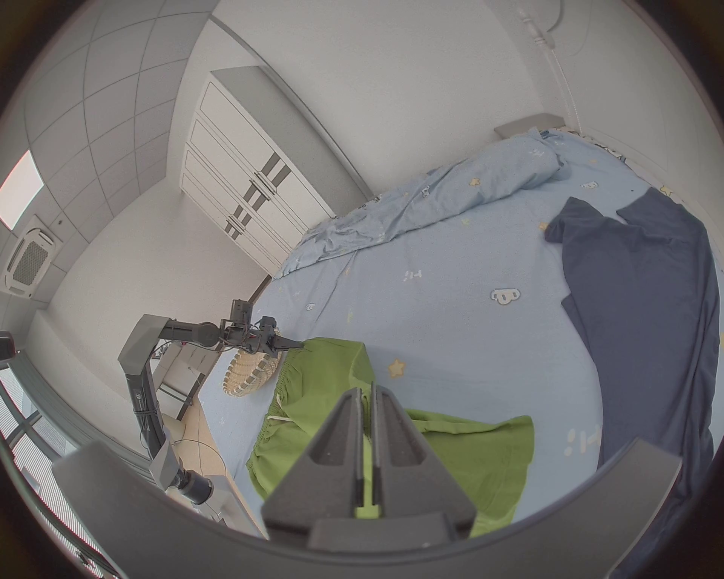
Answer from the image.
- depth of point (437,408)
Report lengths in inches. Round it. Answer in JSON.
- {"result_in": 10}
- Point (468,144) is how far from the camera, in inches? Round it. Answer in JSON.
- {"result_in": 42}
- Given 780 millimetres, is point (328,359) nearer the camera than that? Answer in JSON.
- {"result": true}
